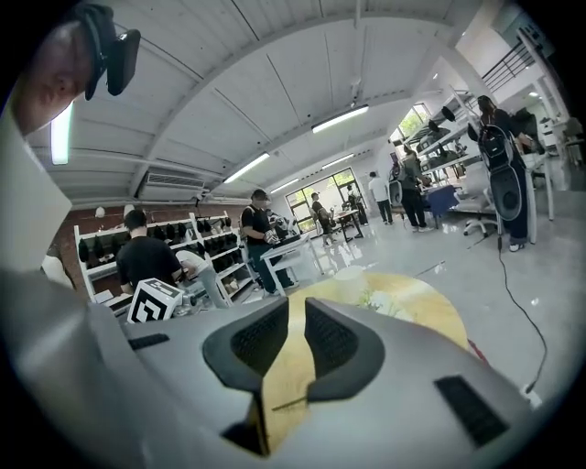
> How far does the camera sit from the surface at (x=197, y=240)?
229.2 cm
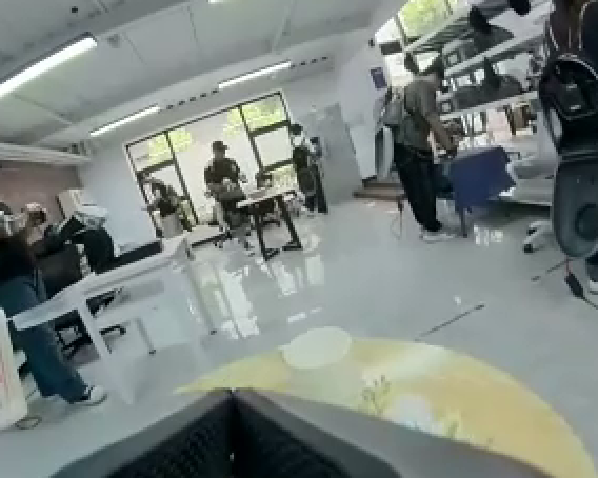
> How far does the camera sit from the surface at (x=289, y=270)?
322.5 cm
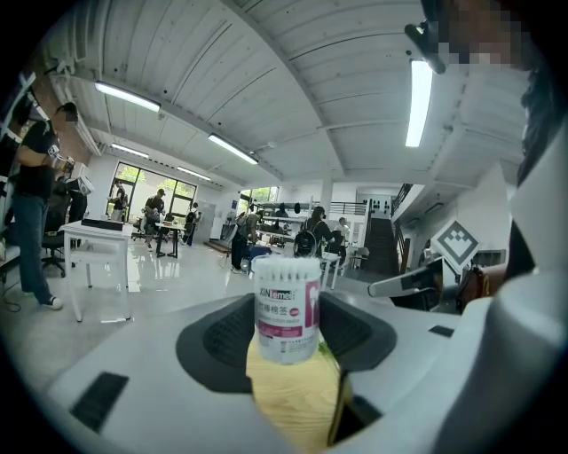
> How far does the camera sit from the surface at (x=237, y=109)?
171.2 cm
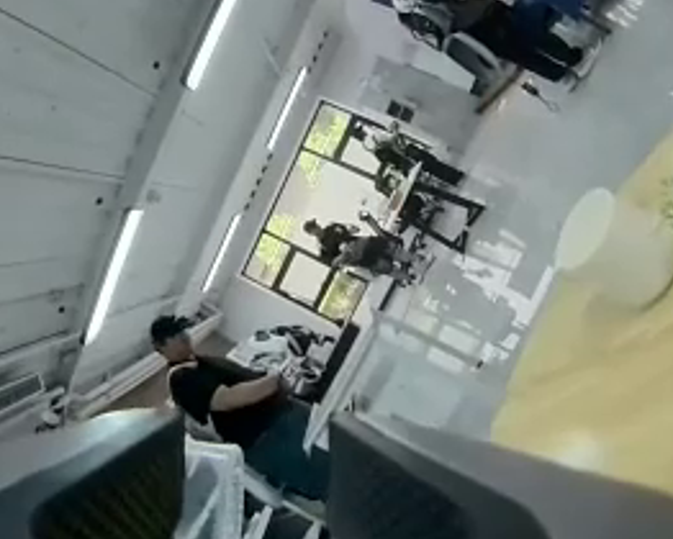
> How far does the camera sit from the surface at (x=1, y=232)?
182.6 cm
